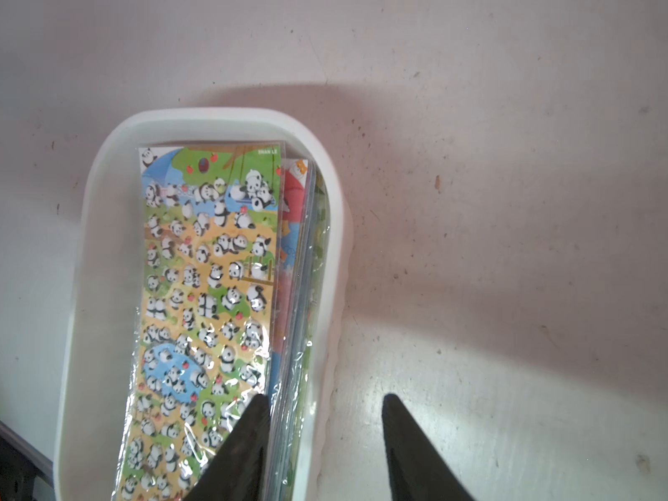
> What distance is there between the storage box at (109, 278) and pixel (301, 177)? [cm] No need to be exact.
Approx. 15 cm.
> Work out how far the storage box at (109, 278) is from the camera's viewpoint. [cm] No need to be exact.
Approx. 19 cm.
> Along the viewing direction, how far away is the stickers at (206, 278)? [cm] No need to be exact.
Approx. 17 cm.
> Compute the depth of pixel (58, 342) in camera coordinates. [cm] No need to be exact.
Approx. 27 cm.
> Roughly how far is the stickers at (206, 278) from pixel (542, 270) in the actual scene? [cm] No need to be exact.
Approx. 19 cm.
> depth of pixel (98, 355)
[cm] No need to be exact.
Approx. 19 cm.
